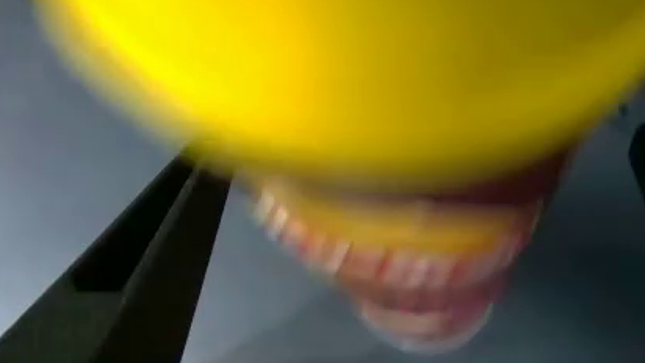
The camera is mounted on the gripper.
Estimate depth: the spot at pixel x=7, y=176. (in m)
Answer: 0.313 m.
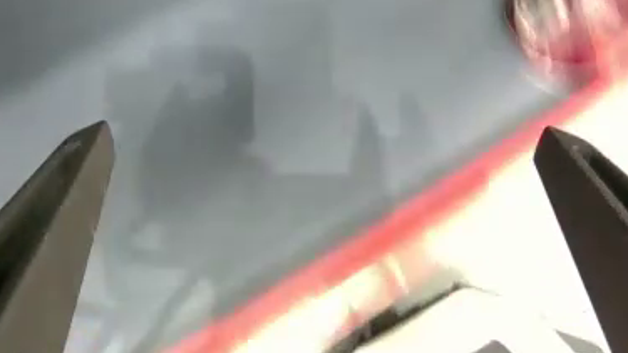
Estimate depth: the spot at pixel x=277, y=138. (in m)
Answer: 0.253 m.
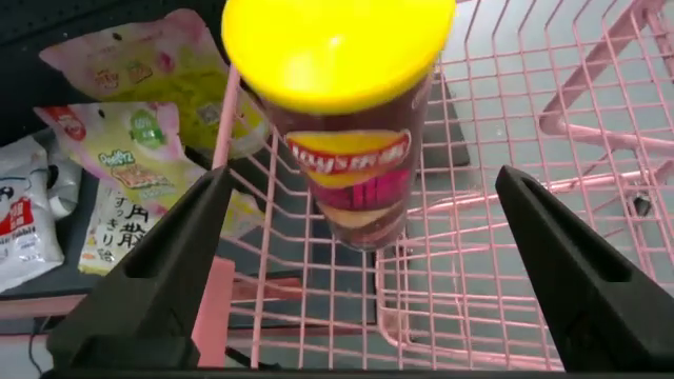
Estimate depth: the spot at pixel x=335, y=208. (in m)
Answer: 0.187 m.
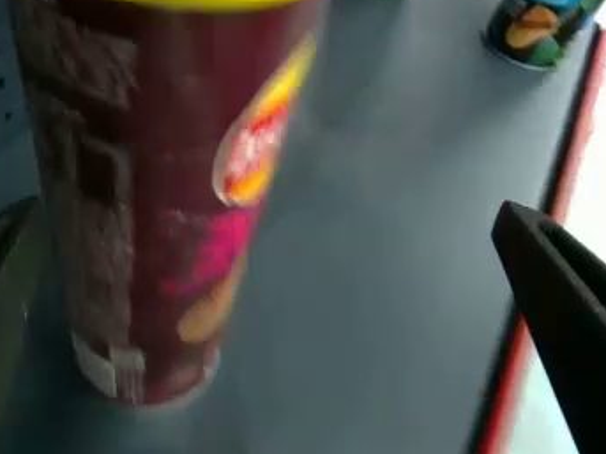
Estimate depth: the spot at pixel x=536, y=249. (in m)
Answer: 0.113 m.
